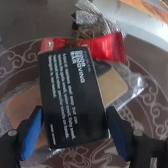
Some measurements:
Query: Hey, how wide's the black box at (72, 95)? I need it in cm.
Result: 5.6
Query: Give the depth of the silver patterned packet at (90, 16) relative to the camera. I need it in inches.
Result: 6.2
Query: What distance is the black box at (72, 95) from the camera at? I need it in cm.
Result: 11.4
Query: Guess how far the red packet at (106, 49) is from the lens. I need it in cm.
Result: 14.4
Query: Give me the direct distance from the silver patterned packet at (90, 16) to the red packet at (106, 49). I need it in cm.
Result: 5.4
